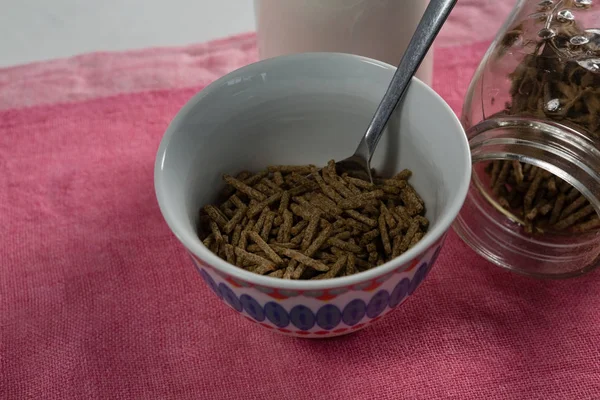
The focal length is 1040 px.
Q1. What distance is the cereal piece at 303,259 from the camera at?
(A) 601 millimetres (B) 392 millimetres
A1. (B) 392 millimetres

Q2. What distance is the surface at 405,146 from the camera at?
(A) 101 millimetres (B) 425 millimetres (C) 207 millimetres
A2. (B) 425 millimetres

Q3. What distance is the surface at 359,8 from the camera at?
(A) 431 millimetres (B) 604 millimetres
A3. (A) 431 millimetres

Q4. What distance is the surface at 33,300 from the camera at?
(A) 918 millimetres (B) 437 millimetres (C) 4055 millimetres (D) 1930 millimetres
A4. (B) 437 millimetres

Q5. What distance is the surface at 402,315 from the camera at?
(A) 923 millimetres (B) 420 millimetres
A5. (B) 420 millimetres

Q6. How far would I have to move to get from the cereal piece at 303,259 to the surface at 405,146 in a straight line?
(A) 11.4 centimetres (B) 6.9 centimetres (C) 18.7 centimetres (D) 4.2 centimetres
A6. (B) 6.9 centimetres

